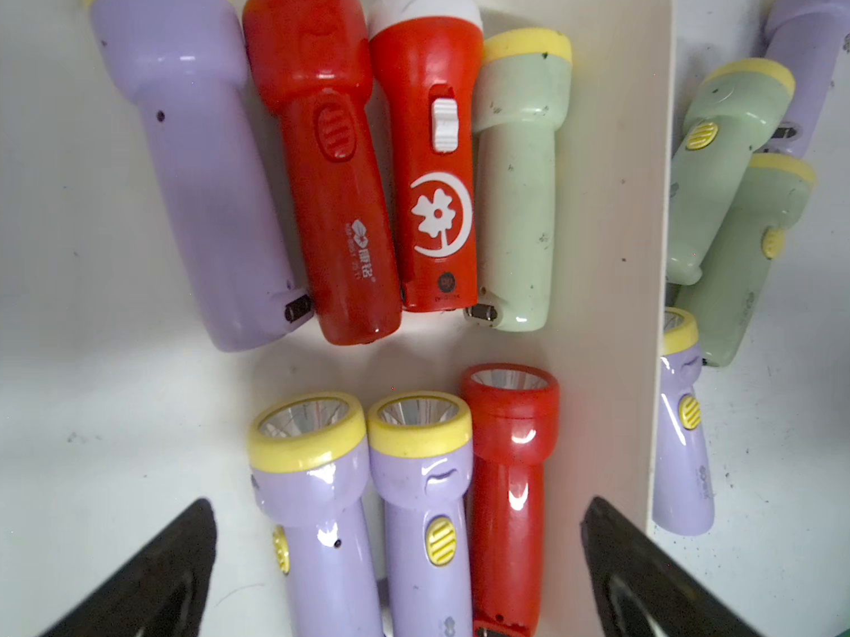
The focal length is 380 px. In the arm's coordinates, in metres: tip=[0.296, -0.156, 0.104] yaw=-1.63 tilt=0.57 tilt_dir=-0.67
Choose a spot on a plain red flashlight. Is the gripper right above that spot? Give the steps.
Plain red flashlight: at (303, 20)
Spot straight below the gripper: (354, 446)
Offset right in the image ≈ -0.018 m
Offset up in the image ≈ 0.138 m
Image right, in the arm's axes = (cos(yaw), sin(yaw)) = (cos(-1.63), sin(-1.63)) = (-0.059, -0.998)
Image up, in the arm's axes = (-sin(yaw), cos(yaw)) = (0.998, -0.059)
Move = offset right × image right + offset up × image up = -0.018 × (-0.059, -0.998) + 0.138 × (0.998, -0.059) = (0.139, 0.010) m
Goal = tip + move = (0.296, -0.156) + (0.139, 0.010) = (0.435, -0.146) m
Distance to move = √(0.139² + 0.010²) = 0.139 m
Lined up (within 0.02 m)? 0.139 ≥ 0.02, so no
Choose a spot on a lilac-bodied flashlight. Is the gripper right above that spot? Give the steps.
Lilac-bodied flashlight: at (164, 22)
Spot straight below the gripper: (354, 446)
Offset right in the image ≈ -0.059 m
Offset up in the image ≈ 0.129 m
Image right, in the arm's axes = (cos(yaw), sin(yaw)) = (cos(-1.63), sin(-1.63)) = (-0.059, -0.998)
Image up, in the arm's axes = (-sin(yaw), cos(yaw)) = (0.998, -0.059)
Move = offset right × image right + offset up × image up = -0.059 × (-0.059, -0.998) + 0.129 × (0.998, -0.059) = (0.132, 0.051) m
Goal = tip + move = (0.296, -0.156) + (0.132, 0.051) = (0.428, -0.105) m
Distance to move = √(0.132² + 0.051²) = 0.142 m
Lined up (within 0.02 m)? 0.142 ≥ 0.02, so no
